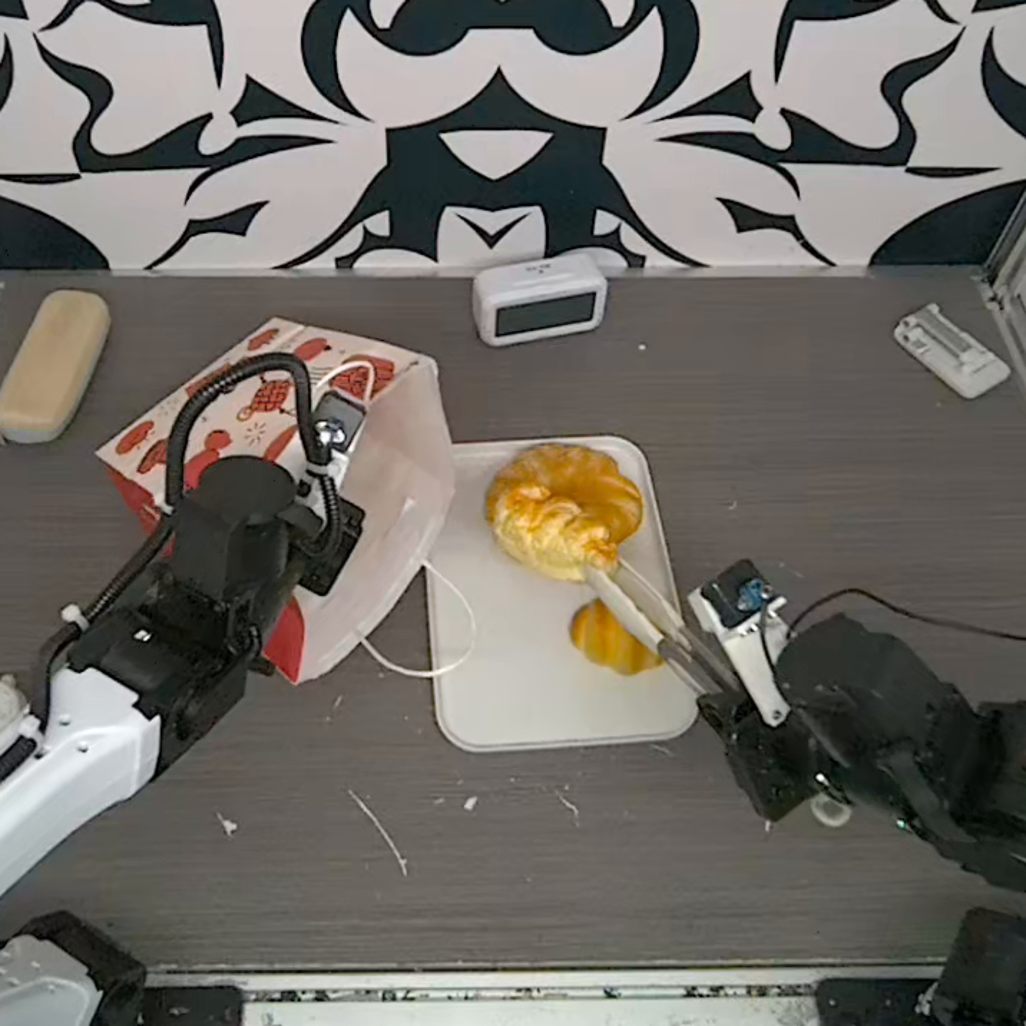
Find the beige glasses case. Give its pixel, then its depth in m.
(60, 336), 1.123 m
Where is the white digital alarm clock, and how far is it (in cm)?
(516, 301), 112.4 cm
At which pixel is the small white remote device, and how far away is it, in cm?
(946, 351), 114.9 cm
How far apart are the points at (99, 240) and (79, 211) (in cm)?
4.5
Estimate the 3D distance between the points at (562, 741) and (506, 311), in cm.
44.7
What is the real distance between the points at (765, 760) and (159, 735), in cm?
35.4
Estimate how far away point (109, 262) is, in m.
1.266
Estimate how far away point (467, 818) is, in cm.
85.5
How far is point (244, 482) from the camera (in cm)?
62.4
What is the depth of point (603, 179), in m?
1.183
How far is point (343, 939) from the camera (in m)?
0.803
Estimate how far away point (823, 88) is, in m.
1.099
